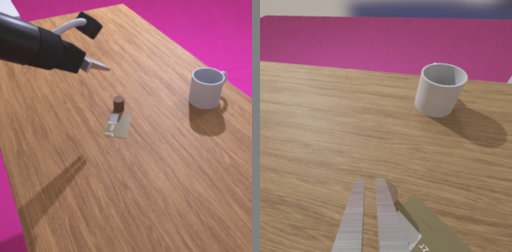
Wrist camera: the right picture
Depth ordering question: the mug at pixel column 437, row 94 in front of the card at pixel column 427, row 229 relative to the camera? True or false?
false

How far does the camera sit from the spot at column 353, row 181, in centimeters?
22.9 centimeters

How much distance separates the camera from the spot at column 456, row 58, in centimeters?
241.5 centimeters

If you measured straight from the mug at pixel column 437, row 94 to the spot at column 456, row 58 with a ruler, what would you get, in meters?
2.538 meters

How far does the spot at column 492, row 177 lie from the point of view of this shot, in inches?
9.7 inches

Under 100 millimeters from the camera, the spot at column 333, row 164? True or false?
false

